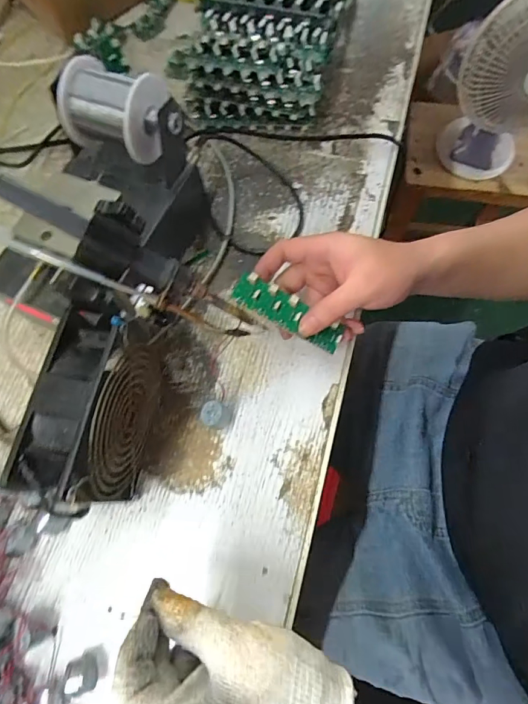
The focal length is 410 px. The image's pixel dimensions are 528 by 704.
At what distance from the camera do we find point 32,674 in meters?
0.29

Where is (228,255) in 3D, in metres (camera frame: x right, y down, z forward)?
(-0.036, -0.097, 0.415)

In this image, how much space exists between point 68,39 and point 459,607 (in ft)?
2.53

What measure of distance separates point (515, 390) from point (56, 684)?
1.392ft

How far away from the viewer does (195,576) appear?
318 millimetres

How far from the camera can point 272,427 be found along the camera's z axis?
35.7 centimetres

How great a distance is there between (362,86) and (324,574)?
550 millimetres

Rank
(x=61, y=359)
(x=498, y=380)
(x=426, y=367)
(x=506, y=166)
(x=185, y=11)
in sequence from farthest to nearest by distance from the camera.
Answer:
(x=506, y=166) → (x=185, y=11) → (x=426, y=367) → (x=498, y=380) → (x=61, y=359)

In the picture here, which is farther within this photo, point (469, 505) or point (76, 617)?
point (469, 505)

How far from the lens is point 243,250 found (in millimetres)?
418

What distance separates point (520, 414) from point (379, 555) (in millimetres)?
202

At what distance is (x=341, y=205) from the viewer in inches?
16.97

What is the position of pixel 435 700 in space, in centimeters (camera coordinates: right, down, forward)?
(15.0, 30.6, 35.0)

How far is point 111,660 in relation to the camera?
0.31m

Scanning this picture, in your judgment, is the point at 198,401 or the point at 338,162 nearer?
the point at 198,401

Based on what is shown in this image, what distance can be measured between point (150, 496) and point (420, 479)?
10.41 inches

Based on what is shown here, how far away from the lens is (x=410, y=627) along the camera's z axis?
0.37 m

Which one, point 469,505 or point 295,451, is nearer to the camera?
point 295,451

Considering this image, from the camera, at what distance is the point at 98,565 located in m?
0.33

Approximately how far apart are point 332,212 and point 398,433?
24.8 centimetres

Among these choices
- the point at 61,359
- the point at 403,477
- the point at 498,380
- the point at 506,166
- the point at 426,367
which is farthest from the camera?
the point at 506,166

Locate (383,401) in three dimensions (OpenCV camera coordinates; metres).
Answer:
(0.140, 0.059, 0.474)

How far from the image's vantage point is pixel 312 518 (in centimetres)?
32.8
